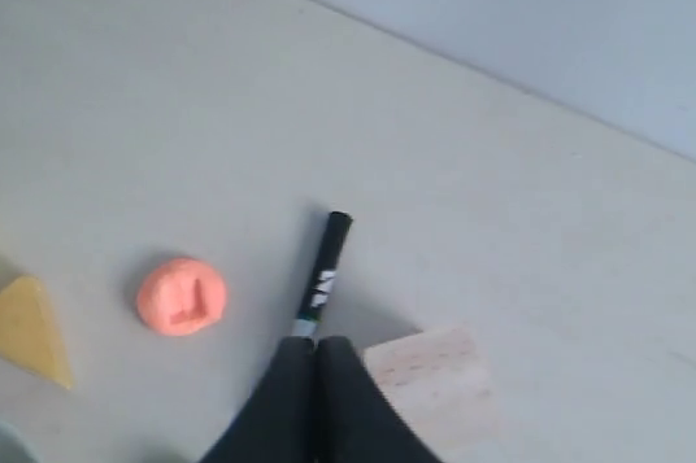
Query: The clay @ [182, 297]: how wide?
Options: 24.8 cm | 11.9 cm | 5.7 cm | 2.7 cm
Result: 5.7 cm
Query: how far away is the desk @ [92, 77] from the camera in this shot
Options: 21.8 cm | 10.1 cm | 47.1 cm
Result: 47.1 cm
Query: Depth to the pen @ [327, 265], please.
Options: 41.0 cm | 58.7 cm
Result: 41.0 cm
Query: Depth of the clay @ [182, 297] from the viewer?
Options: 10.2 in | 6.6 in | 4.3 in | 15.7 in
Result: 15.7 in
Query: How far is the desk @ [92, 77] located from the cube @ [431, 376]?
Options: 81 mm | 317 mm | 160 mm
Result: 317 mm
